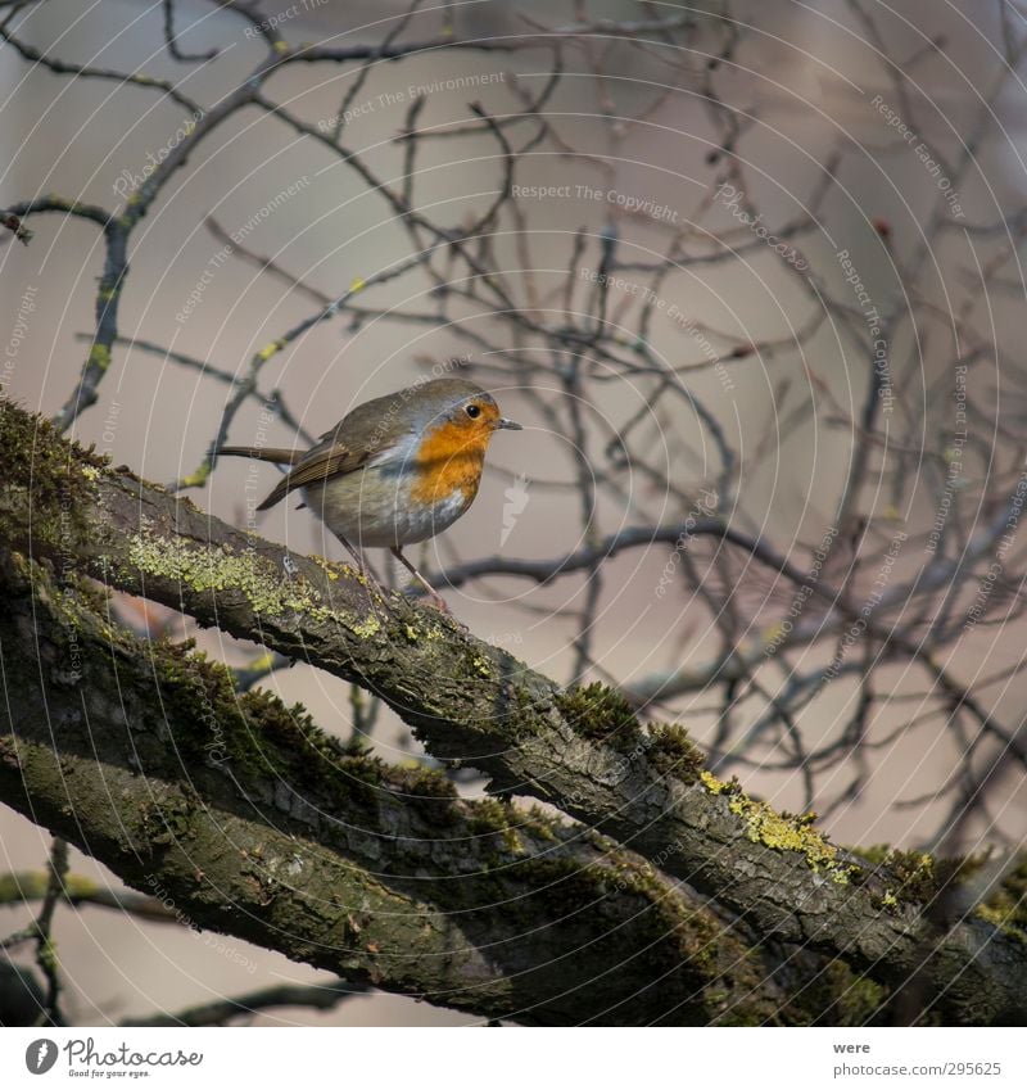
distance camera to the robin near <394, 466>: 29.9 inches
